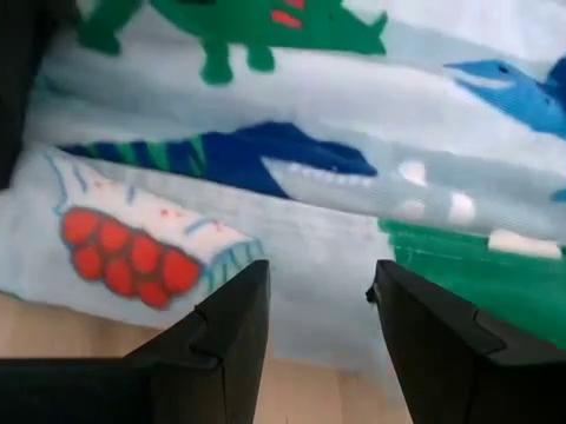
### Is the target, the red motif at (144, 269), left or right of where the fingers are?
left

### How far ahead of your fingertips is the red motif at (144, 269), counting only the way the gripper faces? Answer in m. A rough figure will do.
0.03m

